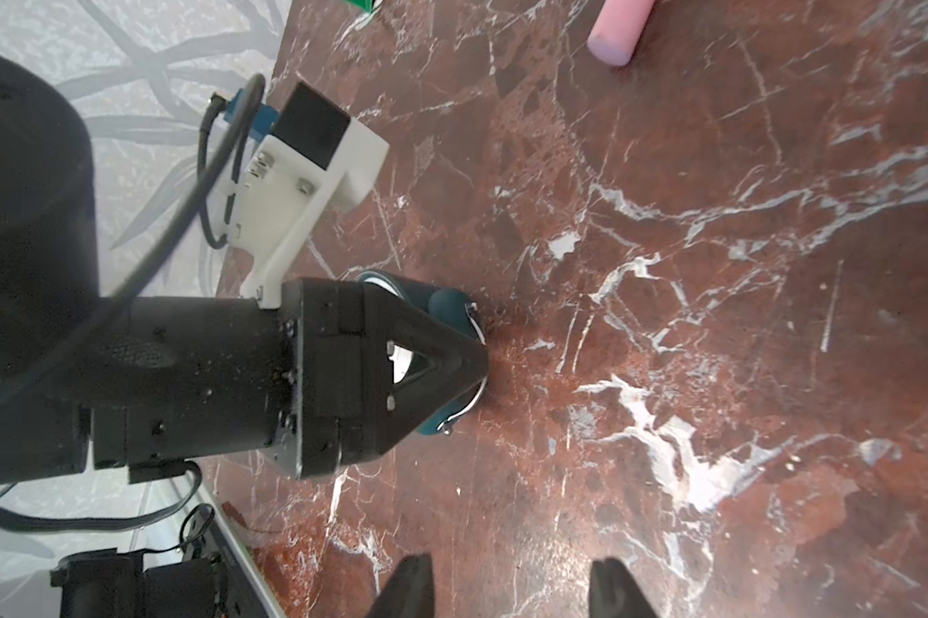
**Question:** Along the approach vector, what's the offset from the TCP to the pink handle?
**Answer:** 0.228 m

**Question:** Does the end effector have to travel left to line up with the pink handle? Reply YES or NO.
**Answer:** NO

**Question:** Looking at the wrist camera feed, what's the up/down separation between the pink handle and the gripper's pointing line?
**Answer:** Up 0.097 m

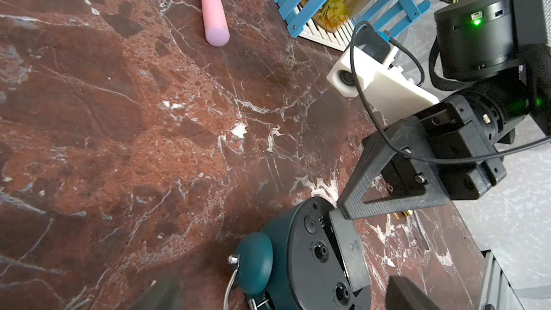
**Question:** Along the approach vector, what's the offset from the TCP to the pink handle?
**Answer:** 0.247 m

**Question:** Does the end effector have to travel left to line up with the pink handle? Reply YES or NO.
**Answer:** YES

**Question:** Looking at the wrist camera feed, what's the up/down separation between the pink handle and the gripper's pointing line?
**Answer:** Up 0.081 m

